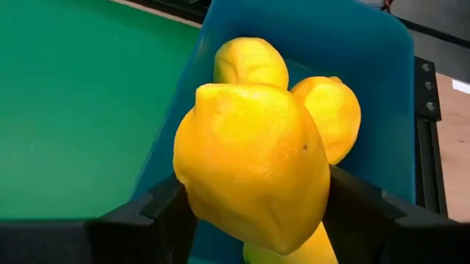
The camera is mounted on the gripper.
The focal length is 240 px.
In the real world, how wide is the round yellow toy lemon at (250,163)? about 5.6cm
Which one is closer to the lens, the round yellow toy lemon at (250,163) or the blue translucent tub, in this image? the round yellow toy lemon
